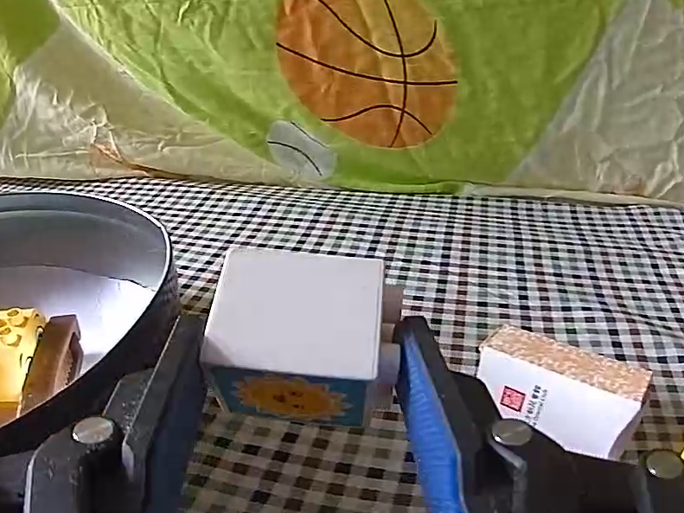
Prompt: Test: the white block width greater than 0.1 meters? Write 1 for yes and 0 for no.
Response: 0

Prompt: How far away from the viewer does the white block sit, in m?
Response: 0.113

